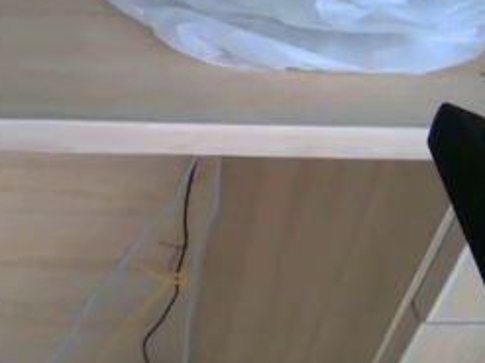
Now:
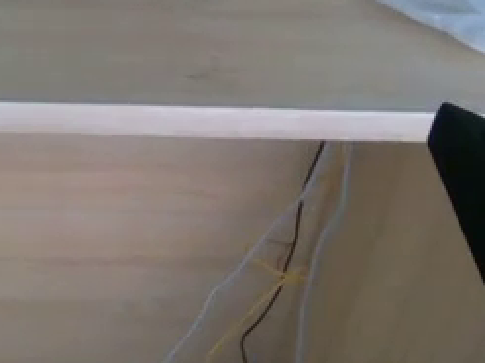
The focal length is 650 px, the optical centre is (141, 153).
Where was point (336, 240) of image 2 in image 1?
[216, 242]
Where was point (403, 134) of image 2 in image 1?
[36, 143]
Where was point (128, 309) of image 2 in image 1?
[23, 309]
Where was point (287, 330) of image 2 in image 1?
[186, 333]
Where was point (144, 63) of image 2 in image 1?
out of view
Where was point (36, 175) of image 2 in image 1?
out of view
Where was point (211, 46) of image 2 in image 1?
out of view
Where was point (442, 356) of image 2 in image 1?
out of view
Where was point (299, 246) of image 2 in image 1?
[187, 248]
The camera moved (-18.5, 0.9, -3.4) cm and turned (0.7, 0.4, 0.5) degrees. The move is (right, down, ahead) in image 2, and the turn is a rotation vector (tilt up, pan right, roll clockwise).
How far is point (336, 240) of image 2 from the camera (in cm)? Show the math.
In image 1: (216, 242)
Lens distortion: small
Corrected for the turn = (216, 242) rotated by (-0.7, -0.4, -0.5) degrees = (212, 249)
Disparity in x = 212 - 336 = -124 px
Pixels from centre = 212 - 141 = 71 px
Depth = (focal length * move right - pixels from centre * move ahead) / disparity = (650 * (-18.5) - 71 * (-3.4)) / (-124) = (-12025 - (-241.4)) / (-124) = -11783.6 / (-124) = 95.0 cm
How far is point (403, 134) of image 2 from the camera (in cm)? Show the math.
In image 1: (36, 143)
Lens distortion: small
Corrected for the turn = (36, 143) rotated by (-0.7, -0.4, -0.5) degrees = (31, 152)
Disparity in x = 31 - 403 = -372 px
Pixels from centre = 31 - 141 = -110 px
Depth = (focal length * move right - pixels from centre * move ahead) / disparity = (650 * (-18.5) - (-110) * (-3.4)) / (-372) = (-12025 - 374) / (-372) = -12399 / (-372) = 33.3 cm
